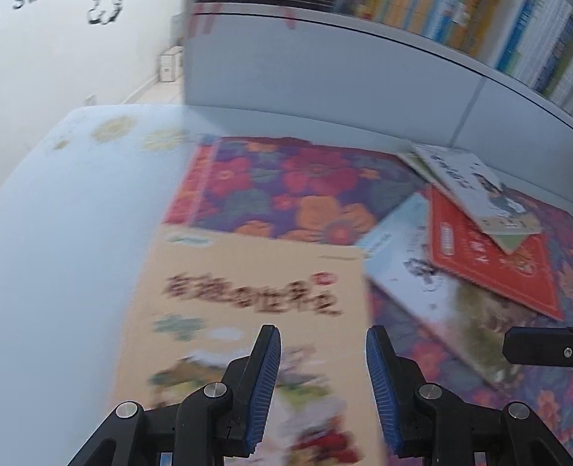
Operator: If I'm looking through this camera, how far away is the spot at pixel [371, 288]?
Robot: That's 0.27 m.
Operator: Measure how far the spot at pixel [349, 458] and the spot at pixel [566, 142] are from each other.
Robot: Just about 0.69 m.
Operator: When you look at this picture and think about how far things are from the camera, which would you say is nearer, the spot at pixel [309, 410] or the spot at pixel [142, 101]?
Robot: The spot at pixel [309, 410], it seems.
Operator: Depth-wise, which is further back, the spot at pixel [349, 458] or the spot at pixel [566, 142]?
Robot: The spot at pixel [566, 142] is more distant.
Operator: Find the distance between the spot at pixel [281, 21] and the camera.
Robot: The depth is 0.37 m.
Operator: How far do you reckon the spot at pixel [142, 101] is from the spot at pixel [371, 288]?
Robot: 2.37 m or so.
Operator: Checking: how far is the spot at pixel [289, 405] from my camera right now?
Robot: Its depth is about 0.16 m.
